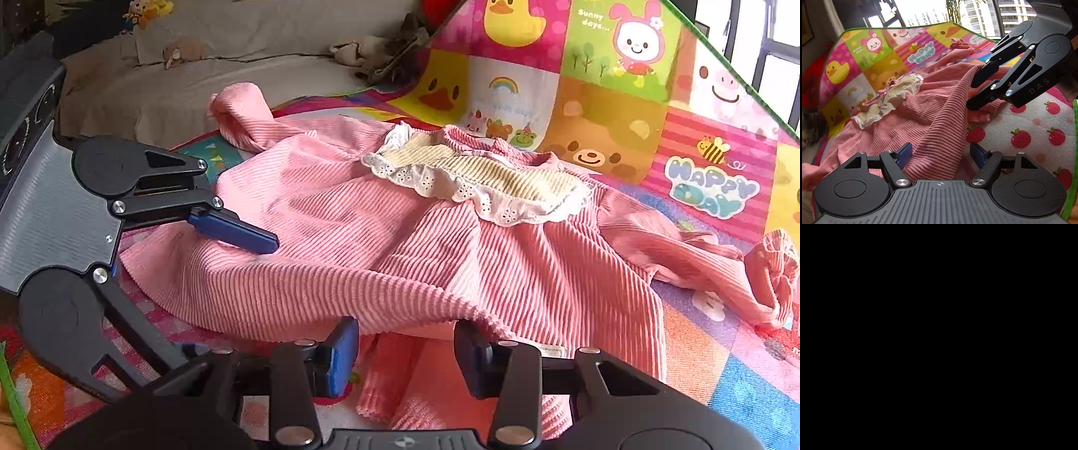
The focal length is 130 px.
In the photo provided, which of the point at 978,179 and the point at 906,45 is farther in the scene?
the point at 906,45

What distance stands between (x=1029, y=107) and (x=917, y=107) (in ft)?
0.673

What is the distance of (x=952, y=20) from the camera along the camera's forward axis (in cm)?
150.0

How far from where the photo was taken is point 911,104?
0.835 ft

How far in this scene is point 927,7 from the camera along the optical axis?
1.902 m

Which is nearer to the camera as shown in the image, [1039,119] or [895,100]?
[1039,119]

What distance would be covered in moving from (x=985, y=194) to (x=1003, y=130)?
0.139 m

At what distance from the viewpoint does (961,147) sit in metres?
0.133

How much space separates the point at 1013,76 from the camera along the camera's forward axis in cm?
10.7

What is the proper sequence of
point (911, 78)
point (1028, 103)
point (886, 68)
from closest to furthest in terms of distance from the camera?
point (1028, 103) < point (911, 78) < point (886, 68)

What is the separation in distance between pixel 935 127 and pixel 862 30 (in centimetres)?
66.3

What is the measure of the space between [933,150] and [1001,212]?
3.60 inches

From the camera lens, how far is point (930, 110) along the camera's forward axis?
0.750 feet

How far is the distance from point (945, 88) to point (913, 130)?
0.124 metres

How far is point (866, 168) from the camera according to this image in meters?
0.065

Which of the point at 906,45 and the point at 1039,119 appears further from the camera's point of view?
the point at 906,45

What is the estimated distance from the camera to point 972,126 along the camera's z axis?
0.192 meters

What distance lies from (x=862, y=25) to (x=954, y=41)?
3.511 ft

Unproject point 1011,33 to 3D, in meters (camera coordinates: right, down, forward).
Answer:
(0.107, -0.121, 0.144)

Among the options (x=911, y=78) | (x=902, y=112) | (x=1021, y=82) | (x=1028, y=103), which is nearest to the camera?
(x=1021, y=82)

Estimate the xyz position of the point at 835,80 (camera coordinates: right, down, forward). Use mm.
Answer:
(-494, -159, 447)

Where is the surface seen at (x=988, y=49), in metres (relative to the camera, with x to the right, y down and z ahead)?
(0.173, -0.232, 0.400)

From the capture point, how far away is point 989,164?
0.078 m
